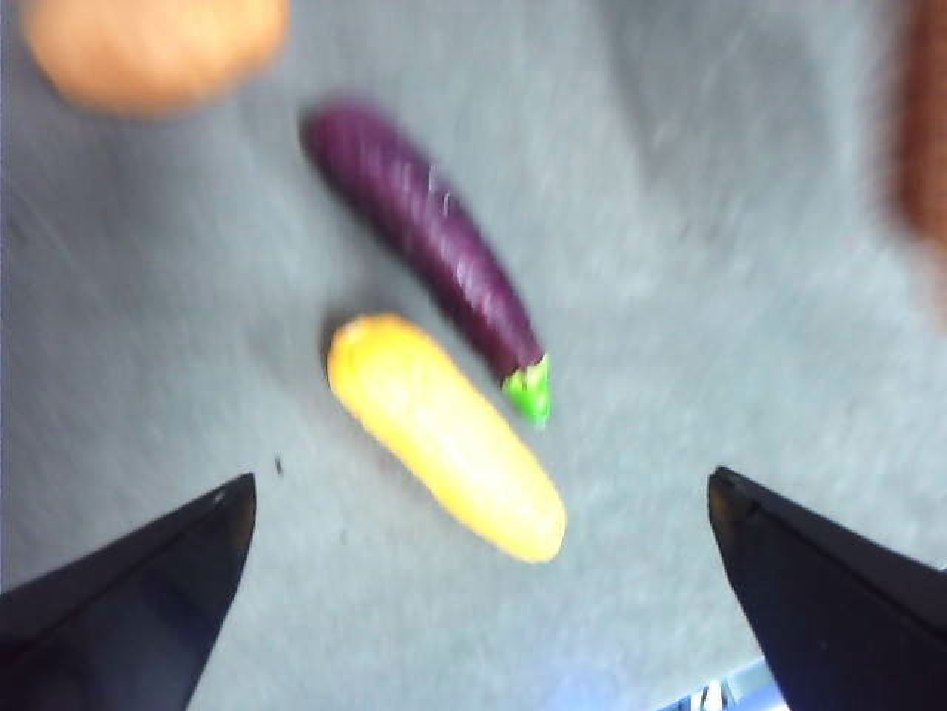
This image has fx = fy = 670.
Could you tell me the width of the eggplant seen at 429,236? Tell me briefly.
Measured across, the eggplant seen at 429,236 comes to 34 millimeters.
I'm wondering whether the corn seen at 444,433 is less wide than 90 millimeters.
yes
Tell me which is bigger: the eggplant seen at 429,236 or the corn seen at 444,433. Answer in a sentence.
Judging true size, the larger of the eggplant seen at 429,236 and the corn seen at 444,433 is the eggplant.
What's the straight distance from the eggplant seen at 429,236 over to the corn seen at 444,433? Answer in a sentence.
The segment joining the eggplant seen at 429,236 and the corn seen at 444,433 has a length of 84 millimeters.
